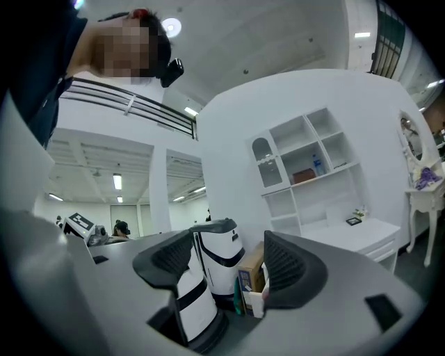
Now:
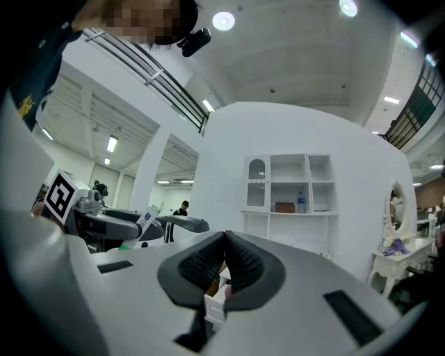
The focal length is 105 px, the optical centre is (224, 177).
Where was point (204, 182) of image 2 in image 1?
[215, 182]
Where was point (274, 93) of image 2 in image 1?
[248, 73]
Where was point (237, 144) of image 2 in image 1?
[233, 134]
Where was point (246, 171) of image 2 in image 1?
[251, 154]
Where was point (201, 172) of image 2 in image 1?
[210, 174]
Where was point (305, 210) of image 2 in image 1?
[325, 170]
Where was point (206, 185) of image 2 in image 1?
[219, 185]
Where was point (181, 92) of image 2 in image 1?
[160, 108]
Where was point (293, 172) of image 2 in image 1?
[298, 137]
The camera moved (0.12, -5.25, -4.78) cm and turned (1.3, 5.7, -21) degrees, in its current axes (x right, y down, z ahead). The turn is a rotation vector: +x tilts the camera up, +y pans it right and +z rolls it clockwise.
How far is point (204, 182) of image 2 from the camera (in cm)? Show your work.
Same point in image 1: (215, 182)
Lens distortion: small
With the camera's turn undone = (215, 182) rotated by (-1.3, -5.7, 21) degrees = (203, 179)
Disparity in y = 179 − 182 = -3 px, too small to triangulate
Depth ≈ 207.2 cm
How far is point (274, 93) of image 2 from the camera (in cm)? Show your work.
Same point in image 1: (248, 73)
Lens distortion: too large to triangulate
Depth ≈ 392.0 cm
